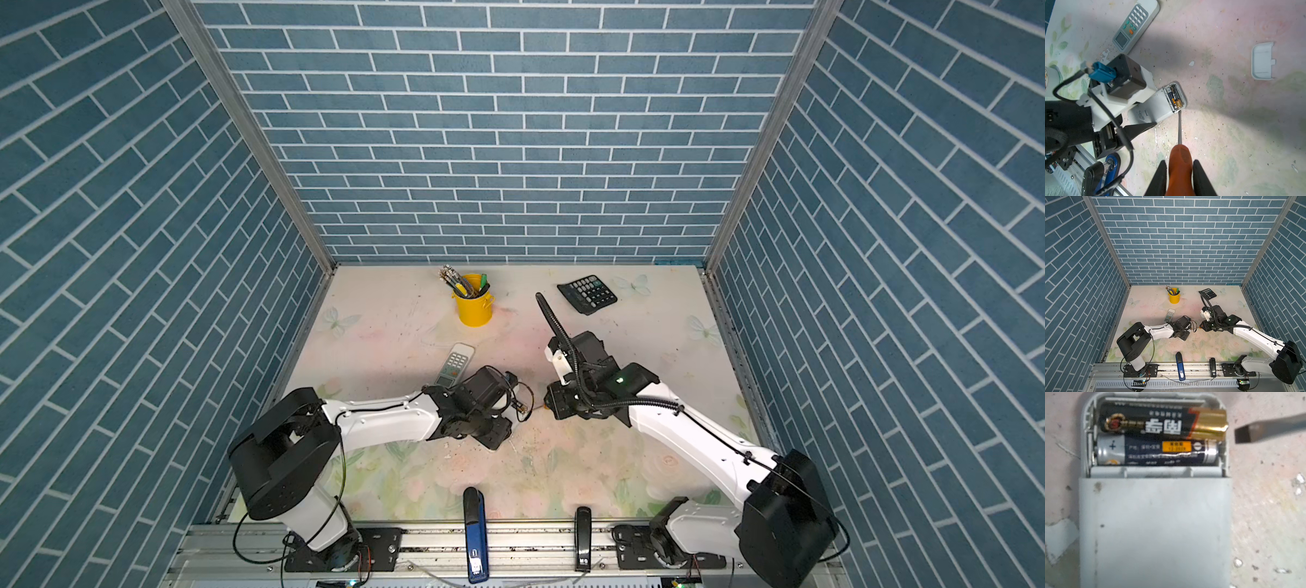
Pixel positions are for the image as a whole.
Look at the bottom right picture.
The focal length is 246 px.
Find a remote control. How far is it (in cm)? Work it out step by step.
Position in the image: (1156, 544)
Edge pixels: (1079, 528), (1230, 528)
Span in the image = 1230 − 1079 = 151 px
True span ≈ 5.3 cm
Distance = focal length × true span ÷ span in the image = 246 × 5.3 ÷ 151 = 8.6 cm
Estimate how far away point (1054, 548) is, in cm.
9.5
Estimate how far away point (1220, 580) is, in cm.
8.8
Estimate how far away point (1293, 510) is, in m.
0.10
